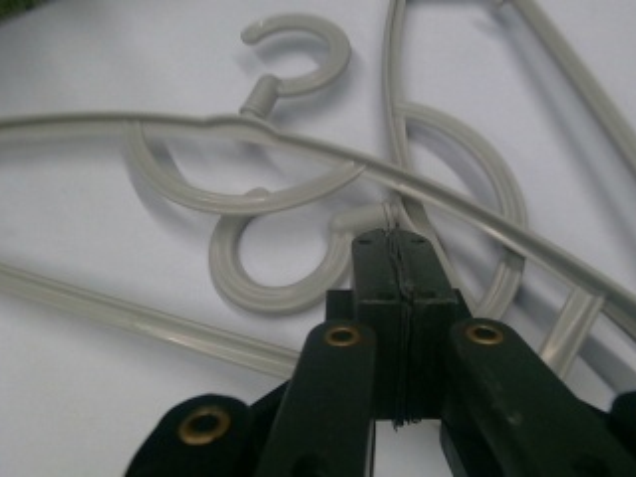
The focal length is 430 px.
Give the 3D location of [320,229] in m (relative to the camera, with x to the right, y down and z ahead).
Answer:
(0.002, -0.004, 0.195)

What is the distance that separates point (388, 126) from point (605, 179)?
0.104 m

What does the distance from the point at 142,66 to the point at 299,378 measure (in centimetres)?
25.5

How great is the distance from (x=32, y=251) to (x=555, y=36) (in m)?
0.280

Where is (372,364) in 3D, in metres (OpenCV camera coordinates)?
(0.008, 0.019, 0.065)

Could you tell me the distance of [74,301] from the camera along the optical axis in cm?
19.5

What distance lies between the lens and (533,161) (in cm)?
19.7

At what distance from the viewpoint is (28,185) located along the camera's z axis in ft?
0.755

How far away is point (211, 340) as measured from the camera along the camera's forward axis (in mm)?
177

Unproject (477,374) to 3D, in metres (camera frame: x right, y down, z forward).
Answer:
(0.023, 0.020, 0.060)

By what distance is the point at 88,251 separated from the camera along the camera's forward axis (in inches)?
8.13

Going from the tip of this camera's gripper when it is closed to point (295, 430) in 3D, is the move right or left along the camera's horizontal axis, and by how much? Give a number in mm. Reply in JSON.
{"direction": "left", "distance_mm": 20}

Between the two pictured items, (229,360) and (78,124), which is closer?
(229,360)

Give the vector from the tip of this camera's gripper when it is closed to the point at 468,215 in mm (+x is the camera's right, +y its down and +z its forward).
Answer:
(42, -16, 55)

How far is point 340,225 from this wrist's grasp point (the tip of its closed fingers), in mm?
73

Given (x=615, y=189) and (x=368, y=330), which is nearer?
(x=368, y=330)

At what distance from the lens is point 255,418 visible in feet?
0.197

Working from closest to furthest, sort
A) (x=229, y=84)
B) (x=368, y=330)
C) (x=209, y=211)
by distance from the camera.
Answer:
1. (x=368, y=330)
2. (x=209, y=211)
3. (x=229, y=84)

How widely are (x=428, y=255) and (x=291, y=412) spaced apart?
0.174 feet

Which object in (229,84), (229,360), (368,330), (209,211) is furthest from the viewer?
(229,84)

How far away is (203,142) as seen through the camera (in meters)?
0.229

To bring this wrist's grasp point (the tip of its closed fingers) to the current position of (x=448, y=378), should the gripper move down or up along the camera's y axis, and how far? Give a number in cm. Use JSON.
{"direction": "down", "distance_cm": 1.8}

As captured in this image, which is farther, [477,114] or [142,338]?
[477,114]

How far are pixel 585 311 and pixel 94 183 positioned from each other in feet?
0.742

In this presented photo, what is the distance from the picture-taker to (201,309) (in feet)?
0.609

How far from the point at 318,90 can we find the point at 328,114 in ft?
0.044

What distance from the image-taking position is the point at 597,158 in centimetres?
19.3
